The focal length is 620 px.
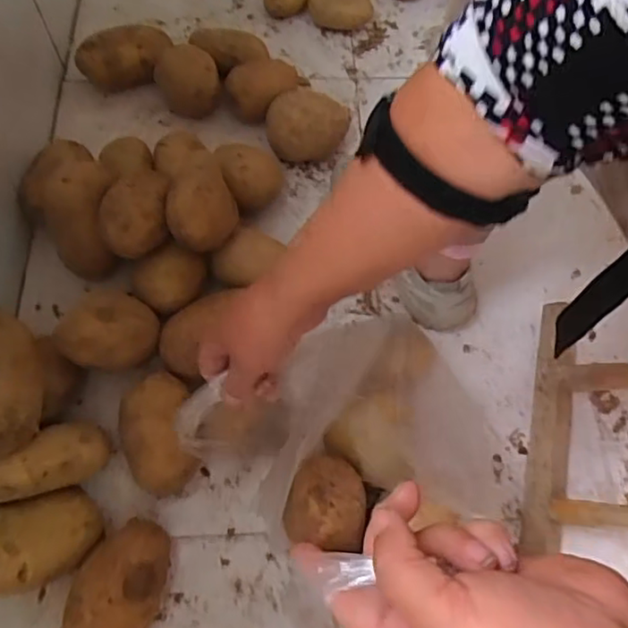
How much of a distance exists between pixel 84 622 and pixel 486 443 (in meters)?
0.41

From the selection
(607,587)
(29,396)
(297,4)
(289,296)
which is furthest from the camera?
(297,4)

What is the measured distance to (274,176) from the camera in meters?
0.74

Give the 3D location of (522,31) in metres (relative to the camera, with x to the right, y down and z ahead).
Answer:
(0.084, -0.113, 0.237)

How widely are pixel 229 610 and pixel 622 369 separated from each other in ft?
1.47

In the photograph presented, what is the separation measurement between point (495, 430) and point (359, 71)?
0.54 meters

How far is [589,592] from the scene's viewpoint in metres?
0.22

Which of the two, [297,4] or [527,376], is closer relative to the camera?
[527,376]

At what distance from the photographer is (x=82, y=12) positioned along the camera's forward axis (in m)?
0.92

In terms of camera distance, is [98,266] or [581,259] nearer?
[98,266]

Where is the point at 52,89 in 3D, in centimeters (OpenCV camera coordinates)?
(-35.8, -30.9, 83.1)

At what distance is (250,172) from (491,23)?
0.49 metres

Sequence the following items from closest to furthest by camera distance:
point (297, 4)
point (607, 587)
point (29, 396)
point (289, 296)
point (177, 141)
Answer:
1. point (607, 587)
2. point (289, 296)
3. point (29, 396)
4. point (177, 141)
5. point (297, 4)

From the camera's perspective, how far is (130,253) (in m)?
0.64

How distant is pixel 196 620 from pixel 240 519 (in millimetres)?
94

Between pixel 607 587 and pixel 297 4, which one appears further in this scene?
pixel 297 4

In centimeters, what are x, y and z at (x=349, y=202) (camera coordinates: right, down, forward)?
(2.0, -6.2, 33.8)

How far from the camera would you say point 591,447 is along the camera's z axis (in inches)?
26.31

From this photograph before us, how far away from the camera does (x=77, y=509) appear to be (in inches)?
23.31

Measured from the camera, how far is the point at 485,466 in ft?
2.11

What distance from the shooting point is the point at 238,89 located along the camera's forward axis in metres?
0.78

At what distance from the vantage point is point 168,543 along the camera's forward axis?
1.924 ft

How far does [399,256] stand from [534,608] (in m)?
0.20
